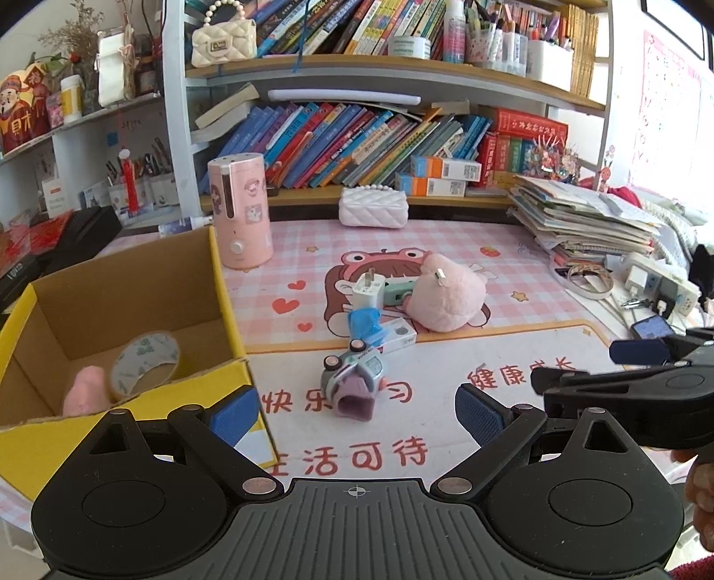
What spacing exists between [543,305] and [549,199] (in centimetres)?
19.1

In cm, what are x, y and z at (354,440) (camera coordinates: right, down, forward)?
(-0.3, 10.8, 25.8)

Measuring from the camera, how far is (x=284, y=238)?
56.3 cm

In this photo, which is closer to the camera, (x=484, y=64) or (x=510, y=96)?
(x=484, y=64)

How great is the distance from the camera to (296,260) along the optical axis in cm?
50.0

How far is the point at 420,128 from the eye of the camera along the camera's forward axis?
0.622 metres

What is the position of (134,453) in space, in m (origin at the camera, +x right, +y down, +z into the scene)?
(-0.055, 0.035, 0.062)

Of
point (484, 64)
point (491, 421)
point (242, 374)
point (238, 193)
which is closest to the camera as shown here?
point (491, 421)

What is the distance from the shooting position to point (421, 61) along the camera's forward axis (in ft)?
1.592

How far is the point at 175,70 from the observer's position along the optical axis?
43.0 centimetres

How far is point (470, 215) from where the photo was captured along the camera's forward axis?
0.682 m

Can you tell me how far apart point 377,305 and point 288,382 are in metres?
0.124

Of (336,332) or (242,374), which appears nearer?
(242,374)

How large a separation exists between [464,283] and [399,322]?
0.082 m

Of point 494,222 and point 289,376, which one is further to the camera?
point 494,222

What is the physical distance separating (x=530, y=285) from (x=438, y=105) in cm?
48.0

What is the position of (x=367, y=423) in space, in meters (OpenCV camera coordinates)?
(0.007, 0.098, 0.271)

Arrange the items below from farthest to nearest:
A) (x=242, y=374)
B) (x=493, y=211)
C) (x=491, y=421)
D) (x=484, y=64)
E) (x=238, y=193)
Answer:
(x=493, y=211), (x=484, y=64), (x=238, y=193), (x=242, y=374), (x=491, y=421)

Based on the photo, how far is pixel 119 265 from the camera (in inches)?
11.18

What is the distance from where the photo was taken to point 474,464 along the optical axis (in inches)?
2.60

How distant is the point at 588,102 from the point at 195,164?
87.5 centimetres

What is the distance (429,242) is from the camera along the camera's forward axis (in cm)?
56.7

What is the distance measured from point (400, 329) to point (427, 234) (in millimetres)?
299
